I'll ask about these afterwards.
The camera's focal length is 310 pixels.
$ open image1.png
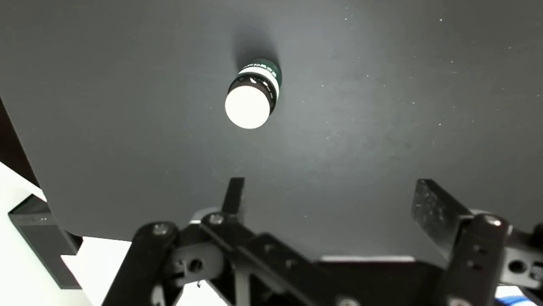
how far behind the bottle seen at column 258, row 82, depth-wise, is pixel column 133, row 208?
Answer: about 27.5 cm
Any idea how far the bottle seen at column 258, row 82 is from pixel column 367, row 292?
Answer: about 32.5 cm
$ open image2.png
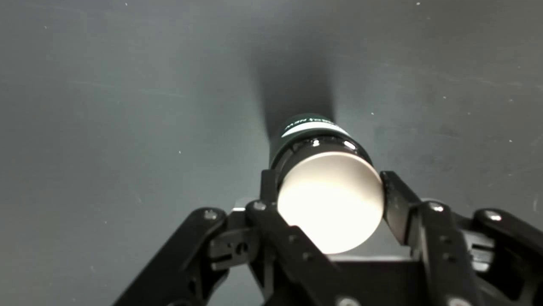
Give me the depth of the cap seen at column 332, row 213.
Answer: about 15.9 cm
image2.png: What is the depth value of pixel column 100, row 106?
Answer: about 28.0 cm
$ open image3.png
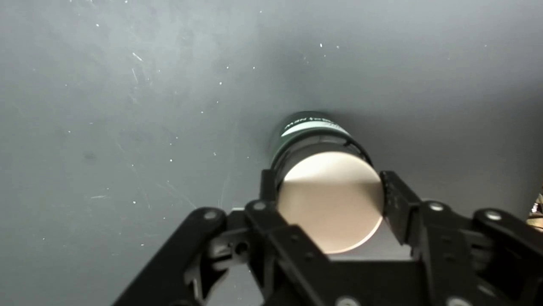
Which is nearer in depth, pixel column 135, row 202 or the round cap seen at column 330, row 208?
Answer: the round cap seen at column 330, row 208
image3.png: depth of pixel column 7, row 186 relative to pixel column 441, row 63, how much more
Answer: about 5.1 cm
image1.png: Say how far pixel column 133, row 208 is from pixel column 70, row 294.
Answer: about 115.4 cm
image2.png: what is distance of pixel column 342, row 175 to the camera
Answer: about 15.4 cm
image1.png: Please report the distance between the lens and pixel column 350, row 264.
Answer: about 9.5 cm
